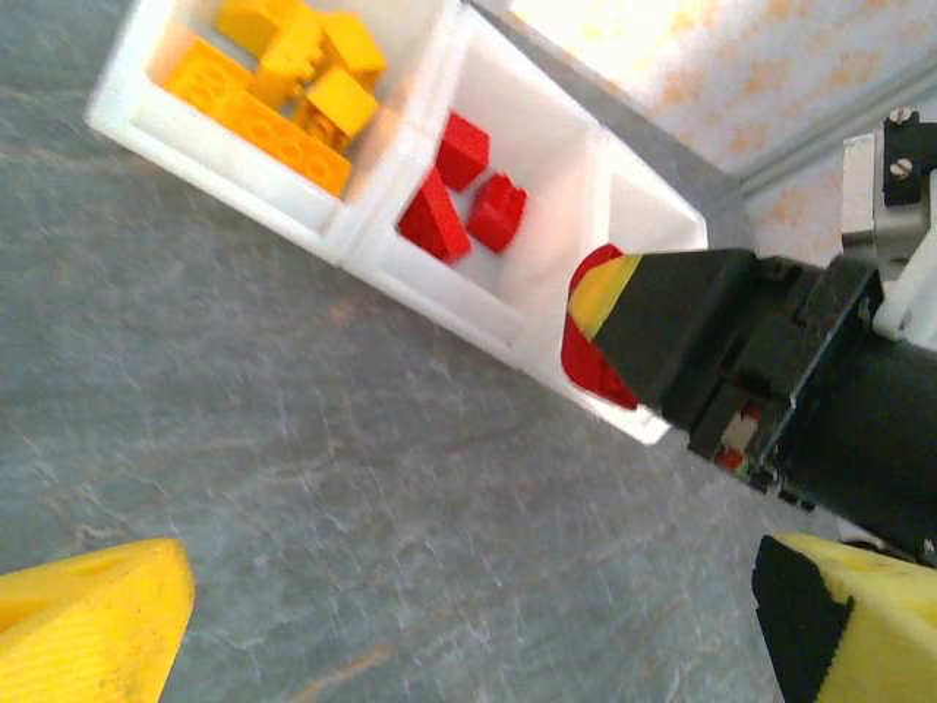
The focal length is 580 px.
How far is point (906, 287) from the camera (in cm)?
16.1
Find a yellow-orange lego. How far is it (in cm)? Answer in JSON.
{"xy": [245, 116], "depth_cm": 28.7}
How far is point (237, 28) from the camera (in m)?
0.319
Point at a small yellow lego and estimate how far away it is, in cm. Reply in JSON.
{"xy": [353, 50], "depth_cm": 33.7}
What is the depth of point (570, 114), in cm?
38.2
